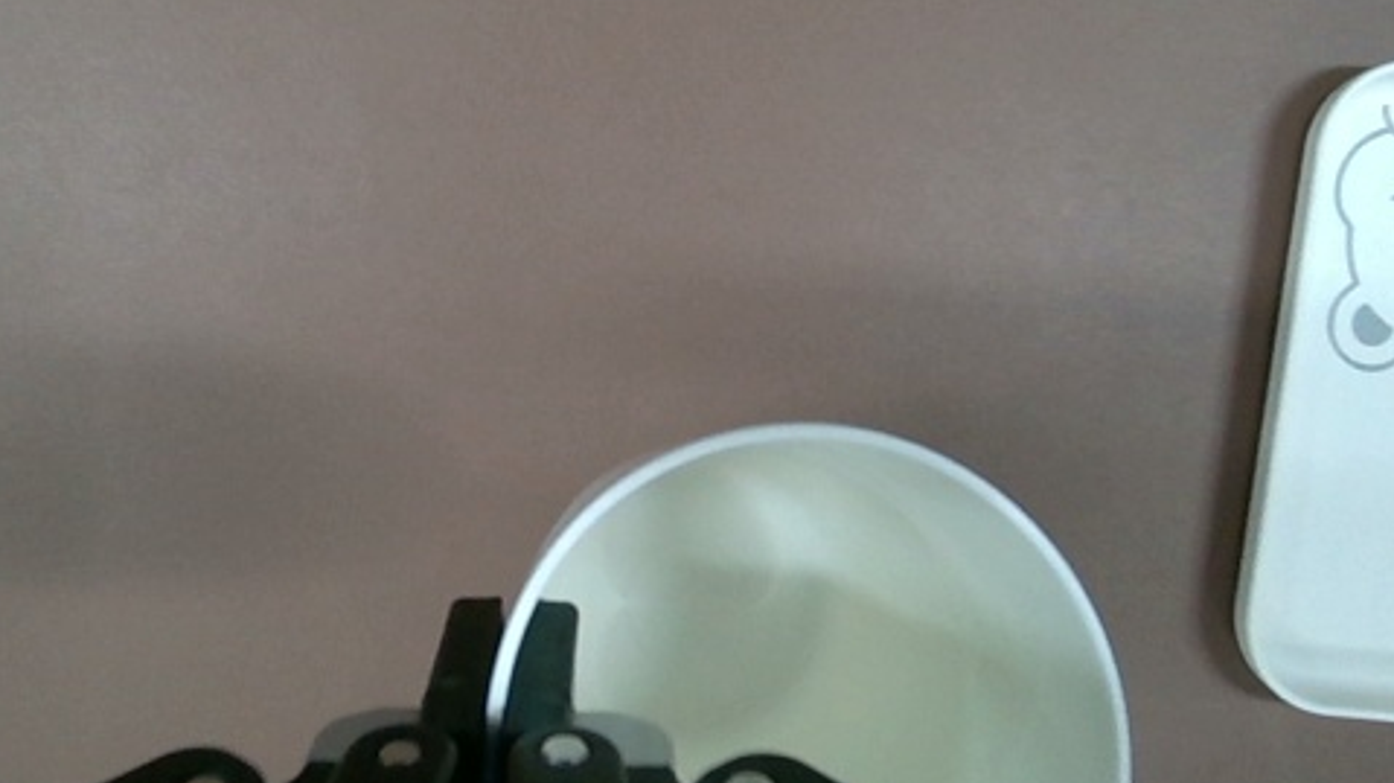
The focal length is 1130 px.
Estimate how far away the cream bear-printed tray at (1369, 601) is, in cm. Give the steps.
Physical size ≈ 21.9 cm
Edge pixels: (1369, 74), (1369, 717)
Size in the image = 717 − 74 = 643 px
Distance = focal length × physical size ÷ size in the image = 1130 × 21.9 ÷ 643 = 38.5 cm
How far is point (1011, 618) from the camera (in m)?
0.154
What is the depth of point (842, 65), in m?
0.370
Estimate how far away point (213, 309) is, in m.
0.358
